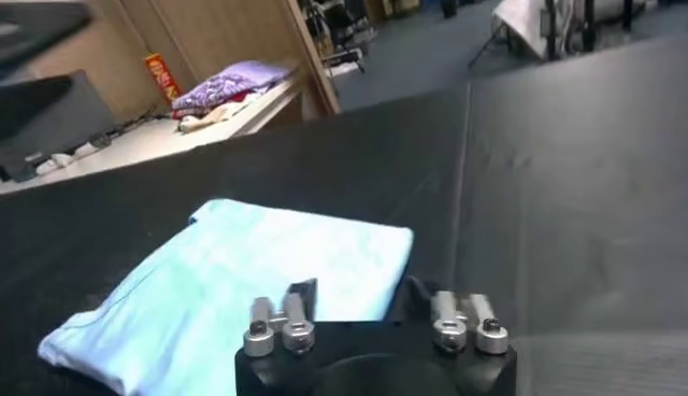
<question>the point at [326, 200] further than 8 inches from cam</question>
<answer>Yes</answer>
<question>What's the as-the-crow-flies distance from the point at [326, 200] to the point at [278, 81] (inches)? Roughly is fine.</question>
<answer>Around 30 inches, point to point.</answer>
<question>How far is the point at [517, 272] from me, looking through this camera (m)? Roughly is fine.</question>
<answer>The depth is 0.22 metres.</answer>
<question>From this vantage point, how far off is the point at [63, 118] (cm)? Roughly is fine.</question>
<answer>129 centimetres from the camera.</answer>
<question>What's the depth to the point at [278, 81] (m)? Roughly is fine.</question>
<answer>Roughly 1.05 metres from the viewpoint.</answer>
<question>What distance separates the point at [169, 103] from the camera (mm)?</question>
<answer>I'd say 1380 millimetres.</answer>
